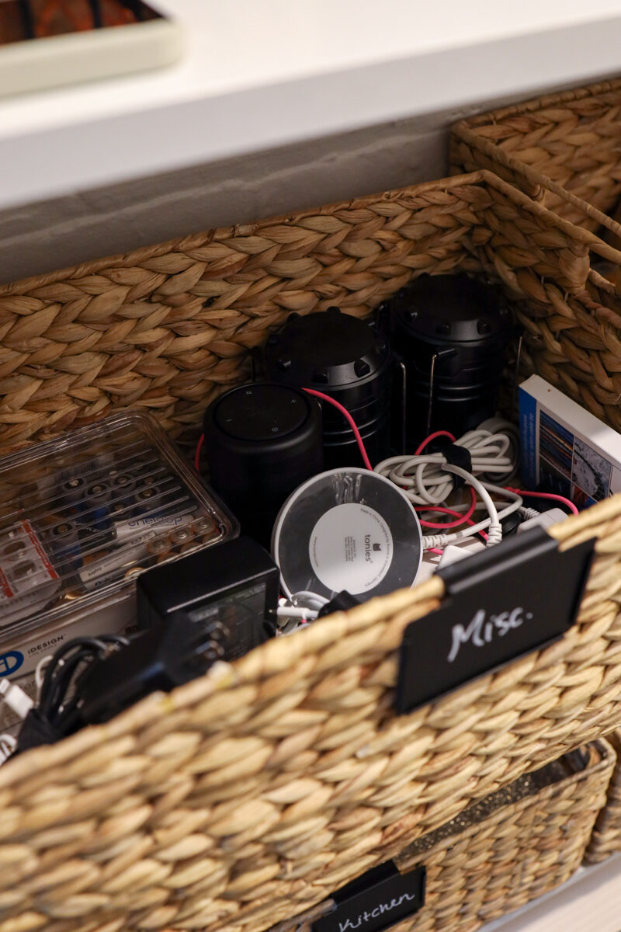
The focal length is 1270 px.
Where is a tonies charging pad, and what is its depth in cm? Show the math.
Location: (346, 536)
Edge pixels: (272, 540), (419, 532)
Apparent size = √((419 - 272)² + (540 - 532)²) = 147 px
Actual size ≈ 9.8 cm
Distance from the camera = focal length × actual size / apparent size = 1270 × 9.8 / 147 = 84.7 cm
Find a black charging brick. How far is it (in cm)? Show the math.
Location: (216, 595)
Edge pixels: (136, 591), (278, 596)
Apparent size = √((278 - 136)² + (596 - 591)²) = 142 px
Actual size ≈ 8.4 cm
Distance from the camera = focal length × actual size / apparent size = 1270 × 8.4 / 142 = 75.1 cm
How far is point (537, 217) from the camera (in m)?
0.899
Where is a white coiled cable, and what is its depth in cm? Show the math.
Location: (440, 481)
Edge pixels: (377, 471), (515, 470)
Apparent size = √((515 - 377)² + (471 - 470)²) = 138 px
Actual size ≈ 10.0 cm
Distance from the camera = focal length × actual size / apparent size = 1270 × 10.0 / 138 = 92.0 cm
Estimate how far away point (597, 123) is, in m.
1.041
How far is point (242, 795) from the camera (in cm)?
64.9
